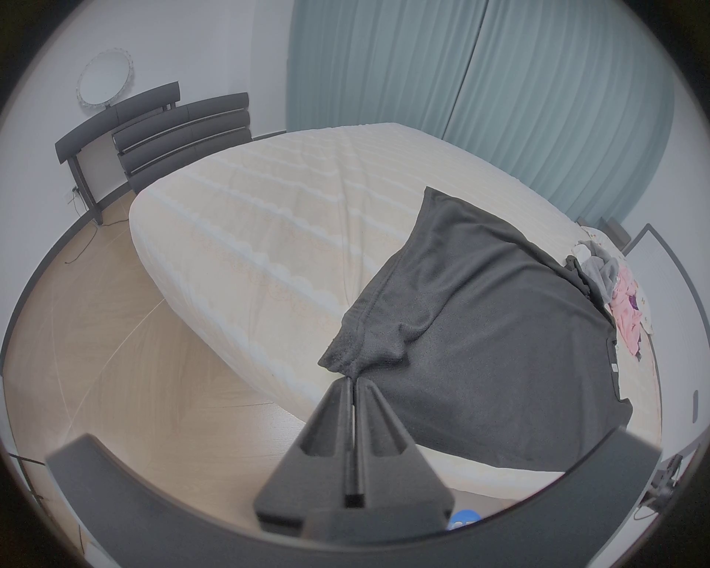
Straight-line distance, the surface at <490, 406> to the surface at <385, 277>? Answer in a sentence. -> I get 15.6 centimetres.
Tell me the distance from the viewpoint to the surface at <480, 328>. Tell me briefly. -> Roughly 17.8 centimetres from the viewpoint.
Range to the surface at <382, 356>? Tell me briefly. -> About 13.0 centimetres from the camera.
Could you check if the surface at <353, 332> is closer to the camera than 24 centimetres? (yes/no) -> Yes
What's nearer the camera in this picture, the surface at <466, 386> or the surface at <385, 277>? Tell me briefly. -> The surface at <466, 386>.
how far away is the surface at <490, 406> from the camera in this shot
Tell me briefly. -> Somewhere near 12.2 centimetres.
what is distance between the surface at <382, 356> and the surface at <276, 346>
Tell me briefly. -> Roughly 8.7 centimetres in a straight line.
I'd like the distance from the camera to the surface at <276, 346>. Answer in a sentence. -> It's roughly 14.9 centimetres from the lens.
